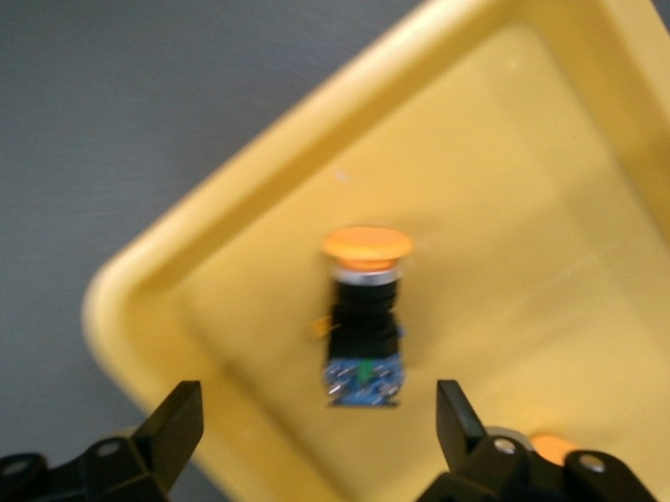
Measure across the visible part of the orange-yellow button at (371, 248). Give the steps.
Physical span ~ 3.6 cm
Endpoints: (322, 248), (411, 248)
Span in pixels = 411 - 322 = 89 px
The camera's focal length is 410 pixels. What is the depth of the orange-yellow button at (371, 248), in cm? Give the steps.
Distance = focal length * physical span / span in pixels = 410 * 3.6 / 89 = 16.6 cm
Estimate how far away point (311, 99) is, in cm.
16.6
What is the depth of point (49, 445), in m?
0.225
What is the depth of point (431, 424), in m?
0.217
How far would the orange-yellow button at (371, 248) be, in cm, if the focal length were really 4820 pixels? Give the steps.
Distance = focal length * physical span / span in pixels = 4820 * 3.6 / 89 = 195.0 cm
